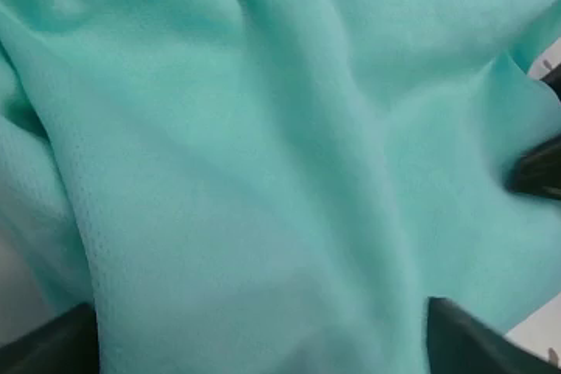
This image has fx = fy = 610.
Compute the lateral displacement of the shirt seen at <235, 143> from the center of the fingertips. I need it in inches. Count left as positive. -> +0.5
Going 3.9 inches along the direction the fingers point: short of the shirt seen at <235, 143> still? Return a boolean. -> False
